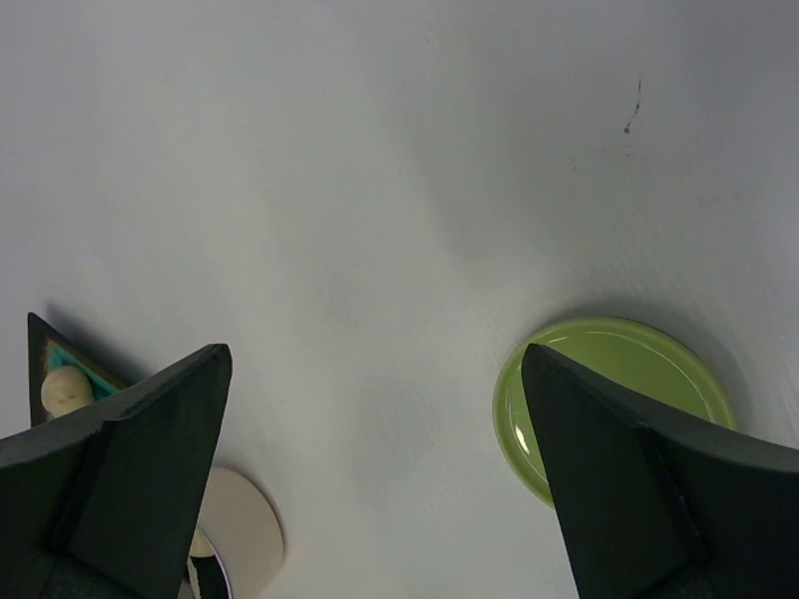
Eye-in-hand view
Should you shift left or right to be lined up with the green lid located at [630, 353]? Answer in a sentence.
In this image, the green lid located at [630, 353] sits on the gripper's right.
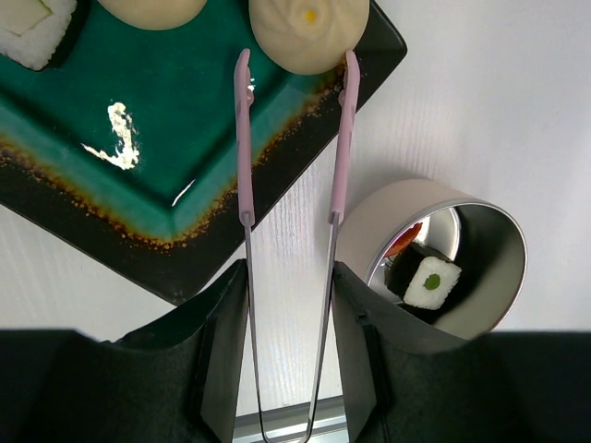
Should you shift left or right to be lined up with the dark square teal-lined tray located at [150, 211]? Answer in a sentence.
In this image, the dark square teal-lined tray located at [150, 211] sits on the gripper's left.
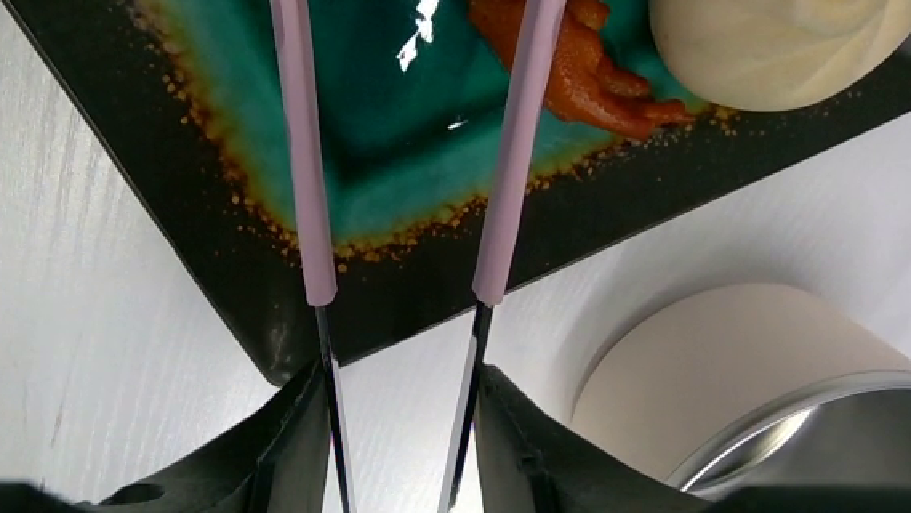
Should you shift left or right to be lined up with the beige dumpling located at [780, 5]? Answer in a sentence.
In this image, the beige dumpling located at [780, 5] sits on the gripper's right.
